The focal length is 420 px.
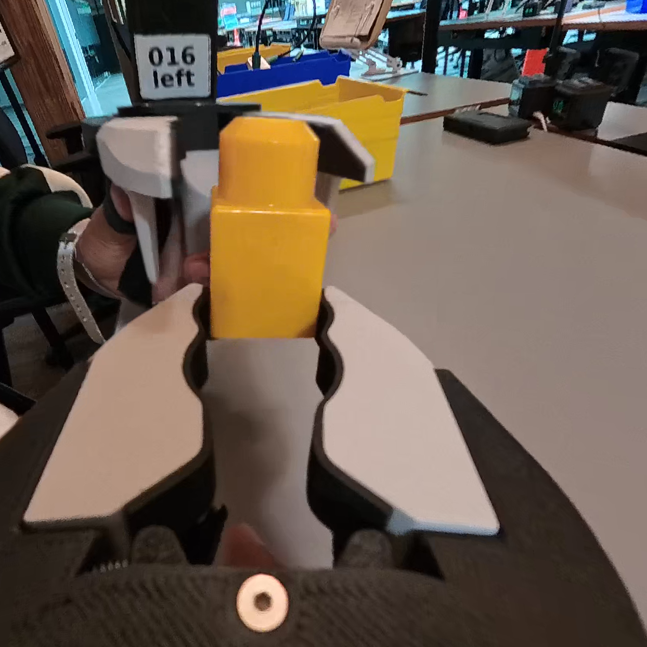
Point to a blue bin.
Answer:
[284,74]

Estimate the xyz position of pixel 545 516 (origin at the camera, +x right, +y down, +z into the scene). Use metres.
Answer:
(0.034, 0.030, 0.072)

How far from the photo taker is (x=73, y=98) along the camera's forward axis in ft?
4.996

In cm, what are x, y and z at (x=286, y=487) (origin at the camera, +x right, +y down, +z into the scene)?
(-2.1, 8.3, 21.5)

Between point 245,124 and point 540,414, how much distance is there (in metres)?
0.222

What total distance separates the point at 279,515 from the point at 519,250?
311 mm

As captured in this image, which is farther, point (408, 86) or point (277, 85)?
point (408, 86)

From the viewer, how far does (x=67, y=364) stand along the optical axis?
3.176ft

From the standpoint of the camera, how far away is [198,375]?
10.0cm

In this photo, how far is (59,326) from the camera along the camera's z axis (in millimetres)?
1400

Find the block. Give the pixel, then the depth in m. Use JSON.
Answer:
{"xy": [265, 262], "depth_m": 0.111}

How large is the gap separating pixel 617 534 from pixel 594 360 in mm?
113

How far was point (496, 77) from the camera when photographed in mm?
3337

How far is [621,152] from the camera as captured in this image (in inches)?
22.41

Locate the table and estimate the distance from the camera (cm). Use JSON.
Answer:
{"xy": [522, 273], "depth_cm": 36.4}

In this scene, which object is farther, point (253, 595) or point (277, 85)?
point (277, 85)

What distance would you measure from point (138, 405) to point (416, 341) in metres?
0.244

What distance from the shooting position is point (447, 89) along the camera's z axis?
975 mm

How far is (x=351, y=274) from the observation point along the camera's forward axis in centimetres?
38.0

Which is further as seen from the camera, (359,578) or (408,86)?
(408,86)
